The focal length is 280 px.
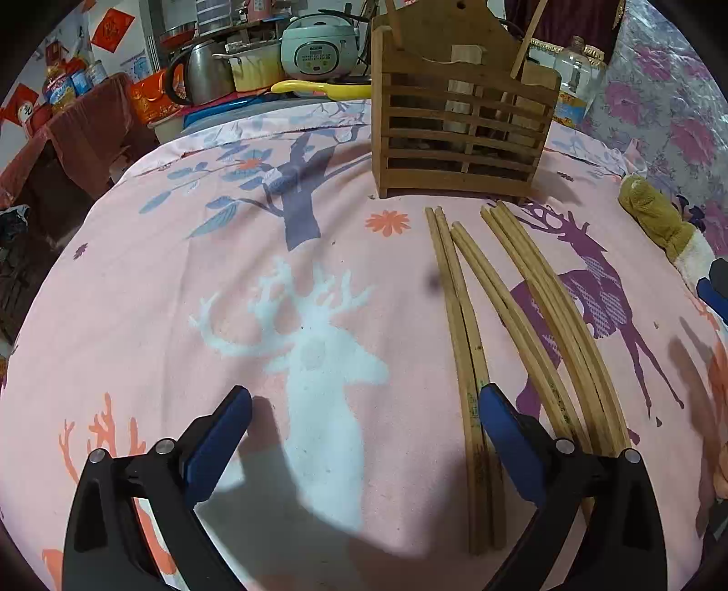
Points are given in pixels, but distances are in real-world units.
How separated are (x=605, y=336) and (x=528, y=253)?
0.269 ft

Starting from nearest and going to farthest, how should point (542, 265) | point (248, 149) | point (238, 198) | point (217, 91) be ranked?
1. point (542, 265)
2. point (238, 198)
3. point (248, 149)
4. point (217, 91)

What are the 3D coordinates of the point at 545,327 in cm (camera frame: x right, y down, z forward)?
(10.6, 1.0, 14.0)

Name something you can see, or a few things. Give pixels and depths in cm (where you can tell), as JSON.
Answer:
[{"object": "brown wooden slatted chopstick holder", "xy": [460, 132], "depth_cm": 17.2}, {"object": "long brown wooden chopsticks", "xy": [460, 328], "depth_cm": 13.9}, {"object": "white rice cooker", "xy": [319, 46]}]

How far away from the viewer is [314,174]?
0.733 ft

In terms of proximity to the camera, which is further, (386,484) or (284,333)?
(284,333)

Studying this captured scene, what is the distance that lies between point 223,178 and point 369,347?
8.97 inches

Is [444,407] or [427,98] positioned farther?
[427,98]

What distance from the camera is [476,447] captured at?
103mm

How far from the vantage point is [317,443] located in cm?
10.5

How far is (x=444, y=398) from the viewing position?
117 mm

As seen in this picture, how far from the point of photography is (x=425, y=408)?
115mm

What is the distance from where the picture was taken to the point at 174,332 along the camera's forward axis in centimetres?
13.1

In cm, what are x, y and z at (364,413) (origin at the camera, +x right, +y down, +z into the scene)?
(-0.1, 4.4, 11.3)

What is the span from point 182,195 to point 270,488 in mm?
266

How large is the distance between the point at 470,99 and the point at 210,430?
23.7 centimetres

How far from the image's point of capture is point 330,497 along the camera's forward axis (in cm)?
9.2

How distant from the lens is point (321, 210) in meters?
0.192
